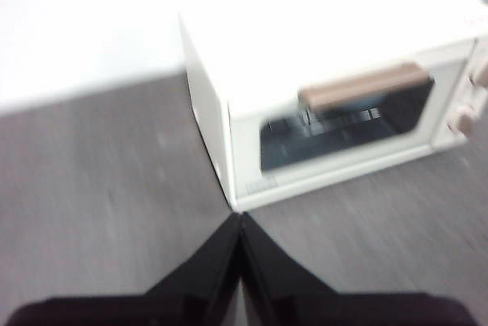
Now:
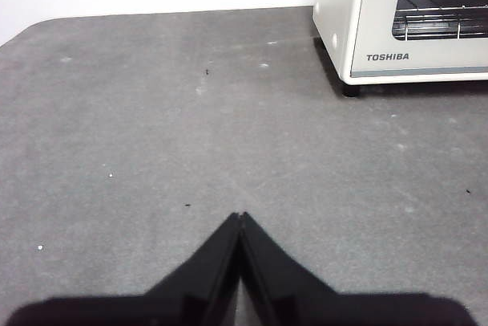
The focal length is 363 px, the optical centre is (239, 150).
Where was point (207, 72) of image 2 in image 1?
[110, 194]
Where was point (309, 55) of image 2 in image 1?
[199, 154]
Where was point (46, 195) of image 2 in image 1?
out of view
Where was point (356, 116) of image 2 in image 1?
hidden
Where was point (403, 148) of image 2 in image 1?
hidden
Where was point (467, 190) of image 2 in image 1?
hidden
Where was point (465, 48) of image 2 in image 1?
[312, 166]
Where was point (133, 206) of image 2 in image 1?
out of view
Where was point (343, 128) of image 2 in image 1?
hidden
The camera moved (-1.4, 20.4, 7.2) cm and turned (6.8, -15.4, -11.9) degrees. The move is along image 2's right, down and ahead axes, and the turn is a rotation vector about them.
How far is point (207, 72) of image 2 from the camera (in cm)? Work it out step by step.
Match in image 1: (110, 194)
Lens distortion: small
Corrected for the turn = (110, 194) rotated by (-6.8, 15.4, 11.9) degrees = (200, 218)
Disparity in y = 218 - 72 = 146 px
Pixels from centre = 218 - 150 = 68 px
Depth = (focal length * move down - pixels from centre * move ahead) / disparity = (363 * 20.4 - 68 * 7.2) / 146 = (7405.2 - 489.6) / 146 = 6915.6 / 146 = 47.4 cm
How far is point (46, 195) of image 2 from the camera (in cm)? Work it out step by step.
Match in image 1: out of view, so can't triangulate
Estimated depth ~ 29.5 cm
